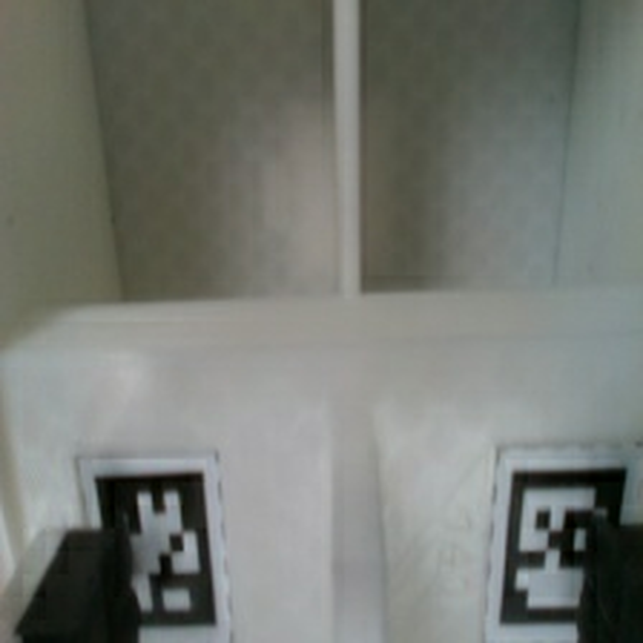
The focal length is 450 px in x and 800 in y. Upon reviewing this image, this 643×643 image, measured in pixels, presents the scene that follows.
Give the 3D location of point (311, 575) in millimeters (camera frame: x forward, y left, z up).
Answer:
(87, 3, -28)

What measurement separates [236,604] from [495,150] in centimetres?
9.2

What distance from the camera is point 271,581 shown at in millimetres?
88

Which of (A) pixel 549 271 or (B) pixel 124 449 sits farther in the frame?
(A) pixel 549 271

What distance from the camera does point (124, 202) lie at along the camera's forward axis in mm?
127

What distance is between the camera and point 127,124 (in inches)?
4.81

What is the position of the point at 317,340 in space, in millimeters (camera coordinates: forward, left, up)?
(78, 2, -2)

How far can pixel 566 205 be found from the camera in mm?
125

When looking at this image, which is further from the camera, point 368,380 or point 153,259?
point 153,259

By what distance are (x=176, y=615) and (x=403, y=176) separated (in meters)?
0.083

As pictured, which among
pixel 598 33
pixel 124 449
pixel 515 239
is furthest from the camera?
pixel 515 239

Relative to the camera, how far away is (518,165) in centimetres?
12.4

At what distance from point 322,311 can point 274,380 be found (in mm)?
12

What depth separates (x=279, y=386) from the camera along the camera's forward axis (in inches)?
3.09

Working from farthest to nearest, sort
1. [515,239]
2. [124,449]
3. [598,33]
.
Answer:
[515,239] → [598,33] → [124,449]

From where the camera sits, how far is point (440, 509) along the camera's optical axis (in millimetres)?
82

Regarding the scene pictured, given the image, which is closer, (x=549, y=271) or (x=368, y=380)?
(x=368, y=380)

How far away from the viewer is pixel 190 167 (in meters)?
0.125

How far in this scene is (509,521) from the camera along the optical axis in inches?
3.21

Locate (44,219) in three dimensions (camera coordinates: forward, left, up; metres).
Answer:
(0.098, 0.061, 0.012)

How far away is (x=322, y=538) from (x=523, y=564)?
3.7 cm
